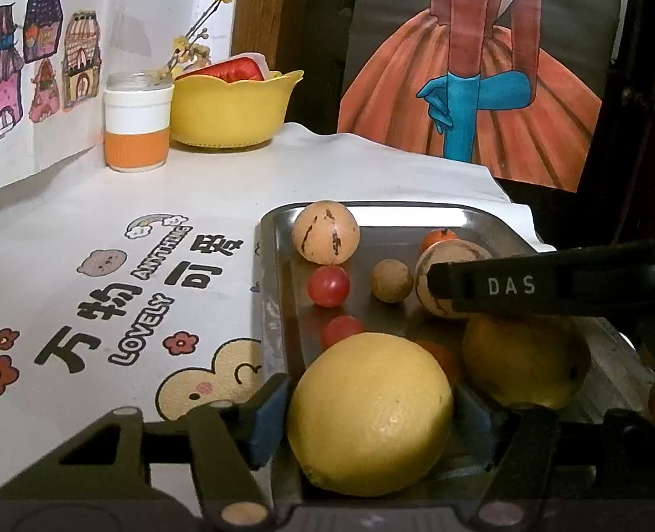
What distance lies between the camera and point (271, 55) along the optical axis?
25.42 inches

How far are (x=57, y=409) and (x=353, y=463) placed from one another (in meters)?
0.135

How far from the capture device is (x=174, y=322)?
0.228 meters

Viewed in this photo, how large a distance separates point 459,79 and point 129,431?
92.2 centimetres

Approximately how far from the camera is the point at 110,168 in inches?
17.92

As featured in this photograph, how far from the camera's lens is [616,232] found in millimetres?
954

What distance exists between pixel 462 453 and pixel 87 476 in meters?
0.145

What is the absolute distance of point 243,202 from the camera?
396 millimetres

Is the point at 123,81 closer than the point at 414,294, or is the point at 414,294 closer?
the point at 414,294

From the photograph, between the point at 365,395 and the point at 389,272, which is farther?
the point at 389,272

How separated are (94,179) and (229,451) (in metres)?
0.430

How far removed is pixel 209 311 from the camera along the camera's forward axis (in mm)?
242

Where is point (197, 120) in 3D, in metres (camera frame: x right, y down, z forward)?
(-0.159, -0.176, 0.495)

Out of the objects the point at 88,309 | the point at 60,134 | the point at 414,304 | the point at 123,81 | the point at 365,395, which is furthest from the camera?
the point at 123,81

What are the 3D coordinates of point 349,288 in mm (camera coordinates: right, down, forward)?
(13, 13, 254)

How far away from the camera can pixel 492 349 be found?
0.551 feet

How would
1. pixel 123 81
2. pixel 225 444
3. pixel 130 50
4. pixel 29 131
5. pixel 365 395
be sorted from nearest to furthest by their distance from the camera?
pixel 225 444, pixel 365 395, pixel 29 131, pixel 123 81, pixel 130 50

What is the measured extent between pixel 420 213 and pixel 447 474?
0.255 meters

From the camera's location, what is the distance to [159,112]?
437mm

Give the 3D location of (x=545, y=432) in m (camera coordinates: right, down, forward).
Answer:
(0.046, 0.035, 0.080)

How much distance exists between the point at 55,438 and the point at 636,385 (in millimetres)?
284

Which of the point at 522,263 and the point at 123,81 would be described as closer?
the point at 522,263

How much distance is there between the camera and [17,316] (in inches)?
8.24
